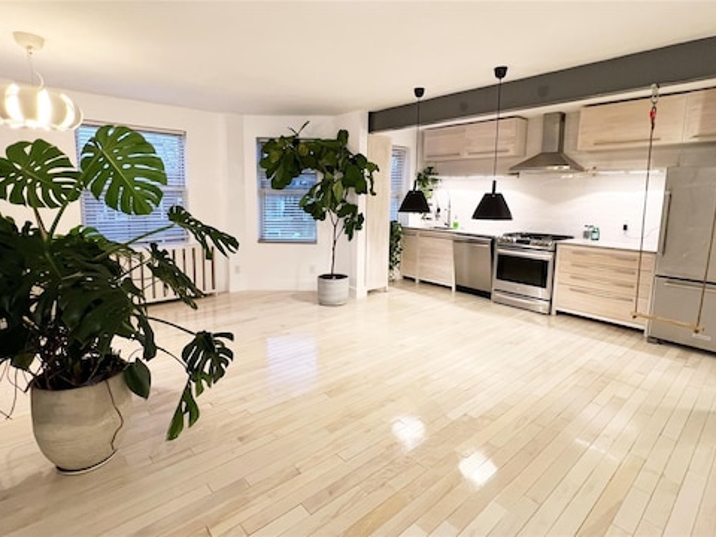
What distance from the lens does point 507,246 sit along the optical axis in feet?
16.9

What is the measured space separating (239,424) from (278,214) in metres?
3.70

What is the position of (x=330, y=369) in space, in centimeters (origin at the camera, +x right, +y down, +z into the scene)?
(-22, 80, 332)

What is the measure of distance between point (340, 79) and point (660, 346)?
3.89 meters

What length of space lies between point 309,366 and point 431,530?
180cm

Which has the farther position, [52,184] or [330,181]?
[330,181]

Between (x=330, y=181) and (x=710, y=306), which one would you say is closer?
(x=710, y=306)

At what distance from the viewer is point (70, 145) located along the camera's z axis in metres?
4.44

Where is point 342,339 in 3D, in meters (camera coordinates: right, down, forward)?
(-0.15, 0.68, 4.00)

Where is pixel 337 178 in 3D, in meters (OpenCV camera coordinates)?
(-0.25, -1.11, 5.12)

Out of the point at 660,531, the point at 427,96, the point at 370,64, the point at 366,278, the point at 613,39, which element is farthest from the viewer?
the point at 366,278

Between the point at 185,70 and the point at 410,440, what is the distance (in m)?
3.40

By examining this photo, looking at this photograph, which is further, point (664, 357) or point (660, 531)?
point (664, 357)

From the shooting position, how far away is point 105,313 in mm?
1554

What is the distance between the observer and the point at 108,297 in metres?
1.60

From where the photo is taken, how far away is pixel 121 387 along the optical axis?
205 centimetres

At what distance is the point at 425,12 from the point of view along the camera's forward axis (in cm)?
234

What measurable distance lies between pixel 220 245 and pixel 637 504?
2.44m

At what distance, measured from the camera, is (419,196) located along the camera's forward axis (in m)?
4.71

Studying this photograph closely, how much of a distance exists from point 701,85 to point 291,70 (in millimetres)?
3610

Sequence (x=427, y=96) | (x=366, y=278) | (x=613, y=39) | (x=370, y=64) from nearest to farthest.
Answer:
(x=613, y=39), (x=370, y=64), (x=427, y=96), (x=366, y=278)

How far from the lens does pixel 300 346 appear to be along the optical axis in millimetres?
3793

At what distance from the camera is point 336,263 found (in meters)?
5.78
